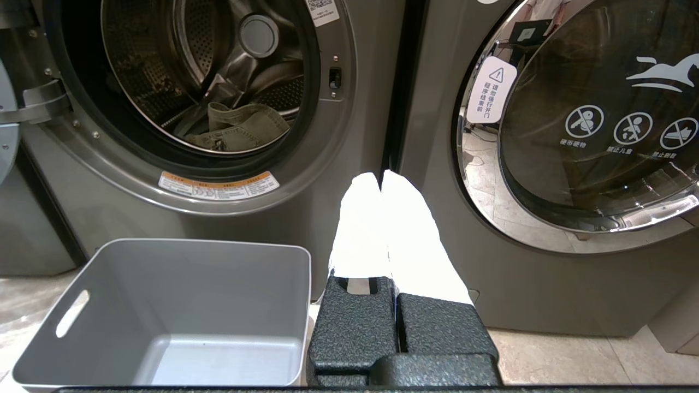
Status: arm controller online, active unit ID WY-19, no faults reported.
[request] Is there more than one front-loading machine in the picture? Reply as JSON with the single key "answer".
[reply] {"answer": "yes"}
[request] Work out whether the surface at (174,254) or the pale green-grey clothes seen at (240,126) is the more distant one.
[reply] pale green-grey clothes seen at (240,126)
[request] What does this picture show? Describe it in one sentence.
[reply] A gripper with white fingers and black mounts points toward two grey front-loading laundry machines, the left one open with a piece of fabric inside, and an empty grey bin sits on the tiled floor in front of it.
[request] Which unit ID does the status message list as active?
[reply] Unit ID WY-19
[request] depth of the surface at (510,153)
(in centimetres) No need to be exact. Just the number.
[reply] 60
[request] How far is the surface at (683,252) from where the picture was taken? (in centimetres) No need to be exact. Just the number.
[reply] 73
